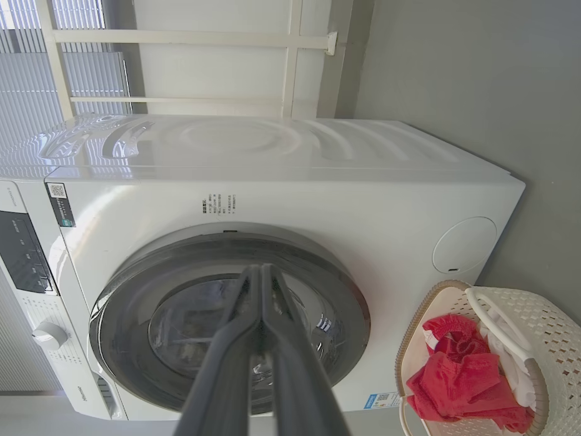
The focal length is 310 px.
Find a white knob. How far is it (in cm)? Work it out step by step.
Pixel: (50, 336)
Edges: (38, 325), (60, 345)
Apparent size = sqrt((60 - 38)^2 + (345 - 325)^2) = 30 px
True size: about 4.9 cm
Distance from the camera = focal length * true size / apparent size = 310 * 4.9 / 30 = 50.6 cm
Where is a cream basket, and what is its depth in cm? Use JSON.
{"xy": [569, 366], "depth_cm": 28.3}
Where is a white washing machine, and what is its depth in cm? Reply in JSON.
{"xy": [130, 208], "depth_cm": 39.0}
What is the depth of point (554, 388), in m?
0.273
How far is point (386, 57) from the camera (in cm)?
80.7
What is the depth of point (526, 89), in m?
0.427
